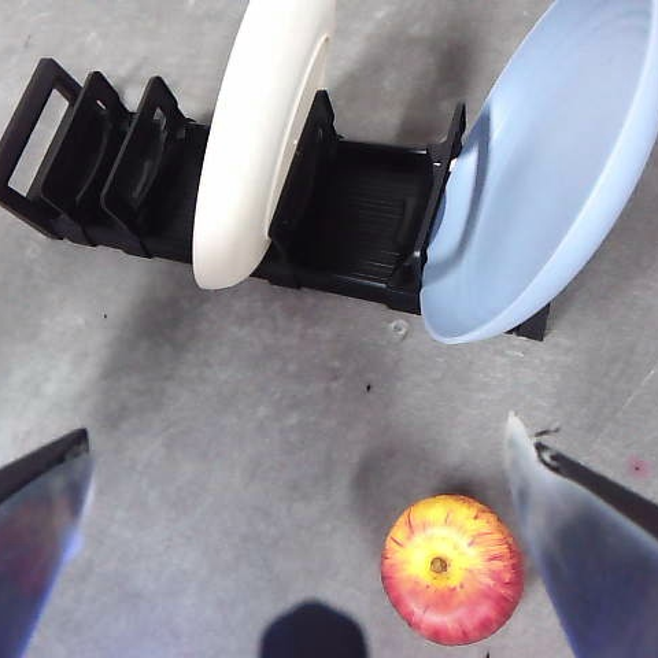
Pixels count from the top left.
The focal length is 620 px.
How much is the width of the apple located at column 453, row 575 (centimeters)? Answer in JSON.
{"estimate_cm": 6.6}
